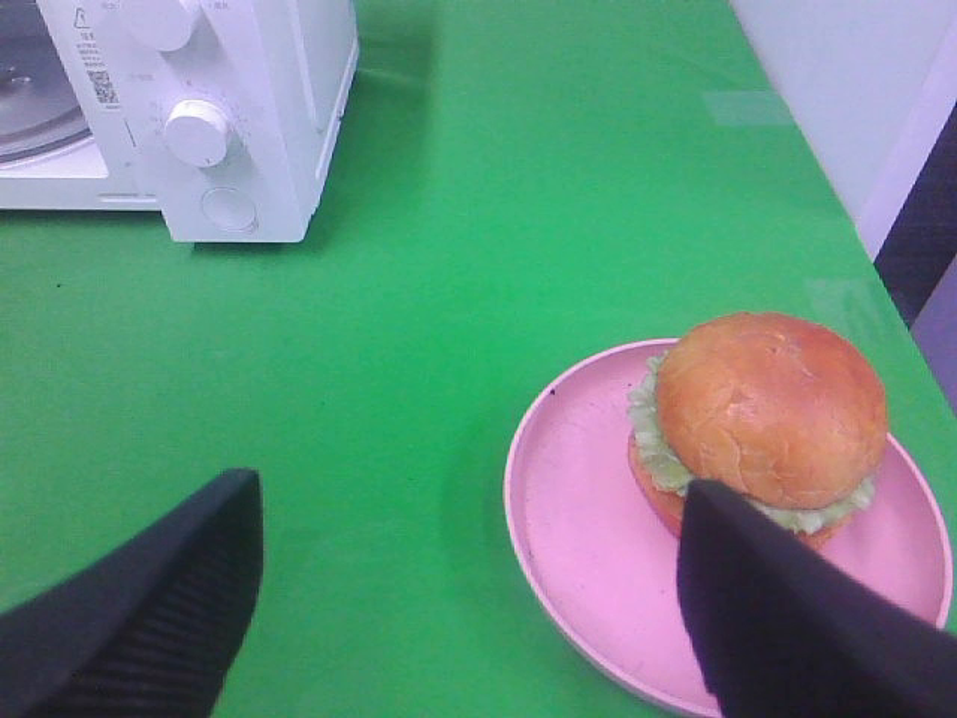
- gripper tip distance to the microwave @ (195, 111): 387 mm
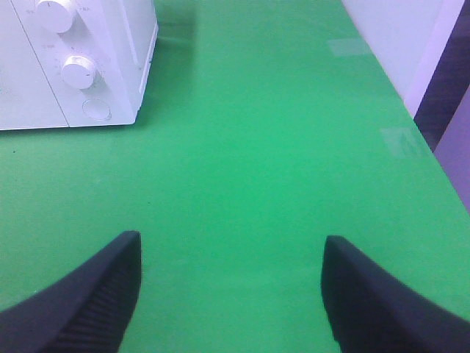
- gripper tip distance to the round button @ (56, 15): 373 mm
